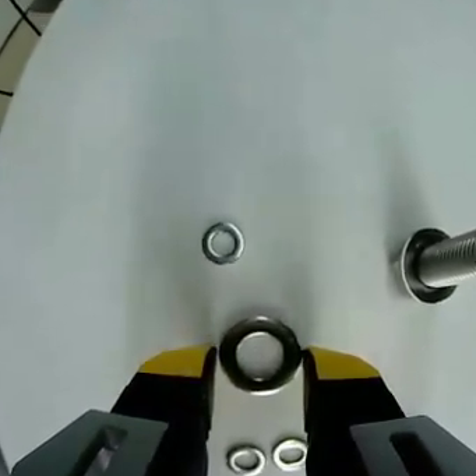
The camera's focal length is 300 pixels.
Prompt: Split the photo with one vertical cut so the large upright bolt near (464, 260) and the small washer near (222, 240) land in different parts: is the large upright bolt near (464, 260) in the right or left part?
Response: right

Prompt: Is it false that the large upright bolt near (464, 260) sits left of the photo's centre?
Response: yes

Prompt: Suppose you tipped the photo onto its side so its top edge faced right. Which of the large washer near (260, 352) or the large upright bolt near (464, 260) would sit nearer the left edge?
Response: the large washer

